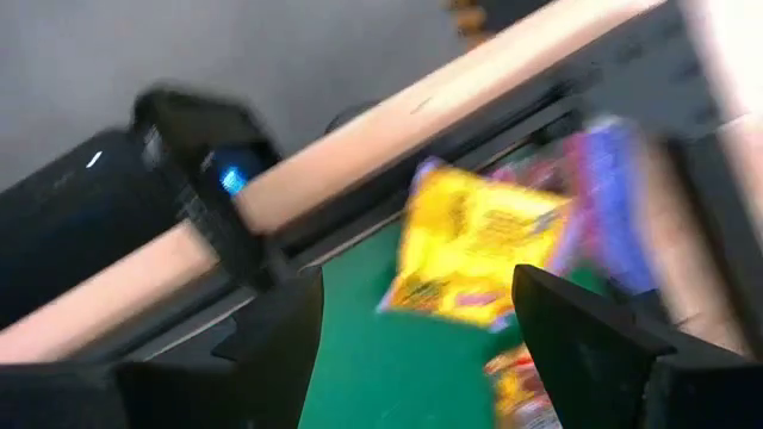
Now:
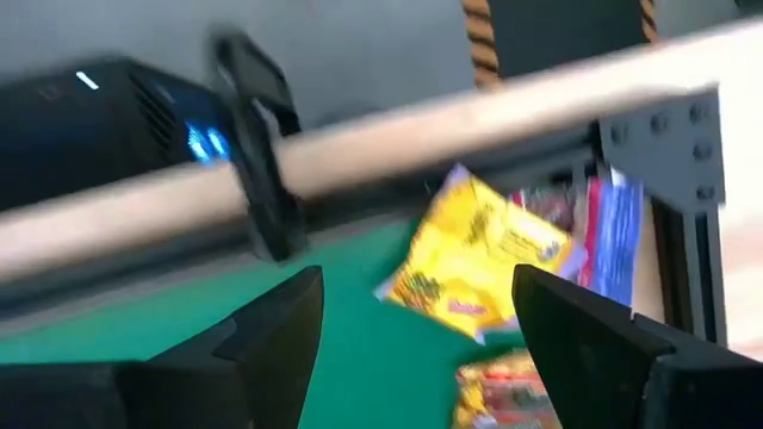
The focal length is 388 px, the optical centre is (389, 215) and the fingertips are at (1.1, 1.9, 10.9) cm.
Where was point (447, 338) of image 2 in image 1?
[467, 333]
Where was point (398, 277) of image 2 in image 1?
[396, 284]
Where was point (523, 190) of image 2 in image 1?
[508, 160]
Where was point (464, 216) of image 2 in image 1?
[445, 208]
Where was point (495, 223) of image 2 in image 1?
[477, 207]
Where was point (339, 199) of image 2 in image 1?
[310, 223]
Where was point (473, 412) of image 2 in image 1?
[512, 400]
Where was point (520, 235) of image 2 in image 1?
[508, 212]
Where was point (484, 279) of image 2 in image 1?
[483, 267]
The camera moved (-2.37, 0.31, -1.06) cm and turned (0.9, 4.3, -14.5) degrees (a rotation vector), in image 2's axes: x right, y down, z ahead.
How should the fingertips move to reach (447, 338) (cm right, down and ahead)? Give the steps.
In image 1: (467, 333)
Lens distortion: small
Corrected for the turn = (467, 333) rotated by (-0.9, -4.3, 14.5) degrees = (405, 351)
Shift in x = 405 - 447 = -42 px
Pixels from centre = 405 - 389 = 16 px
Depth = (focal length * move right - pixels from centre * move ahead) / shift = (388 * (-2.37) - 16 * (-1.06)) / (-42) = (-919.56 - (-16.96)) / (-42) = -902.6 / (-42) = 21.5 cm
Right of the camera = (x - centre x) * depth / focal length = (447 - 389) * 21.5 / 388 = 3.2 cm
Down from the camera = (y - centre y) * depth / focal length = (338 - 215) * 21.5 / 388 = 6.8 cm
From the fingertips = (right, down, depth) - fingertips = (3.2, 6.8, 21.5) - (1.1, 1.9, 10.9) = (2.1, 4.9, 10.6) cm
Between the fingers? no
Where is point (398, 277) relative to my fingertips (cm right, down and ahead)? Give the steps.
In image 1: (396, 284)
Lens distortion: small
Corrected for the turn = (396, 284) rotated by (-0.9, -4.3, 14.5) degrees = (349, 286)
Shift in x = 349 - 398 = -49 px
Pixels from centre = 349 - 389 = -40 px
Depth = (focal length * move right - pixels from centre * move ahead) / shift = (388 * (-2.37) - (-40) * (-1.06)) / (-49) = (-919.56 - 42.4) / (-49) = -961.96 / (-49) = 19.6 cm
Right of the camera = (x - centre x) * depth / focal length = (398 - 389) * 19.6 / 388 = 0.5 cm
Down from the camera = (y - centre y) * depth / focal length = (277 - 215) * 19.6 / 388 = 3.1 cm
From the fingertips = (right, down, depth) - fingertips = (0.5, 3.1, 19.6) - (1.1, 1.9, 10.9) = (-0.6, 1.2, 8.7) cm
Between the fingers? no
